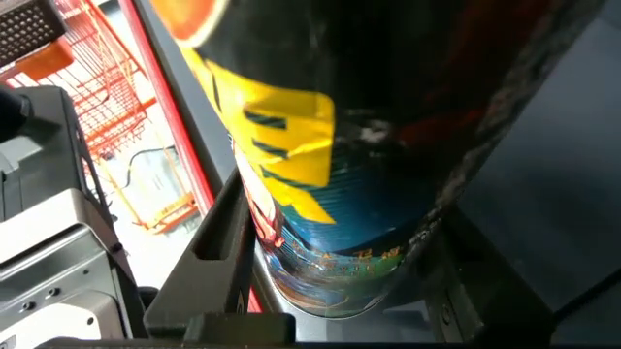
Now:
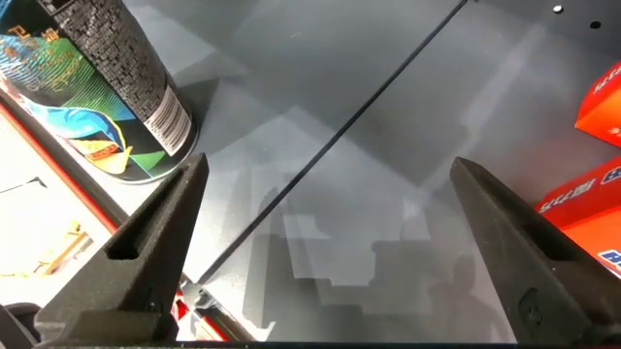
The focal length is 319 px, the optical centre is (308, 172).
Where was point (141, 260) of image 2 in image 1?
on the gripper
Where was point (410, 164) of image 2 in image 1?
out of view
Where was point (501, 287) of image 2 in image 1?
on the gripper
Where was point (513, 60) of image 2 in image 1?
out of view
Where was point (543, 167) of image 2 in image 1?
out of view
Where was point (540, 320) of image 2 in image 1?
on the gripper
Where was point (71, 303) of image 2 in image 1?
on the gripper
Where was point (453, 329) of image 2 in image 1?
out of view
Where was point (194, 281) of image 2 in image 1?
out of view
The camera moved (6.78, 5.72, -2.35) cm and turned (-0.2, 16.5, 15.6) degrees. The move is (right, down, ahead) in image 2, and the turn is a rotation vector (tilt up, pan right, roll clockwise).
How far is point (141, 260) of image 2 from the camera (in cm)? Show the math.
Same point in image 1: it moves with the camera, so can't triangulate
Estimated depth ~ 7.3 cm
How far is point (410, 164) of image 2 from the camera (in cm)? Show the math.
Same point in image 1: out of view, so can't triangulate
Estimated depth ~ 20.5 cm
